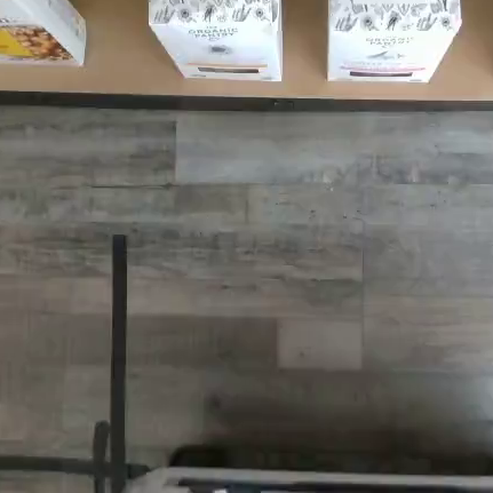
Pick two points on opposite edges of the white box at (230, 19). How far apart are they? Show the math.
Real size ≈ 12.6 cm
Endpoints: (149, 18), (280, 21)
Size in pixels = sqrt((280 - 149)^2 + (21 - 18)^2) = 131 px
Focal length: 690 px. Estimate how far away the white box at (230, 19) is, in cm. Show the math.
Distance from the camera = focal length * real size / size in pixels = 690 * 12.6 / 131 = 66.4 cm
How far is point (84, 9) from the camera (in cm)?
85.5
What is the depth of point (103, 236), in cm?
90.6
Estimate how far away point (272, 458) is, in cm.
86.8
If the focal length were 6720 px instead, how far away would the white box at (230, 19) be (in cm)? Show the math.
Distance from the camera = focal length * real size / size in pixels = 6720 * 12.6 / 131 = 646.4 cm
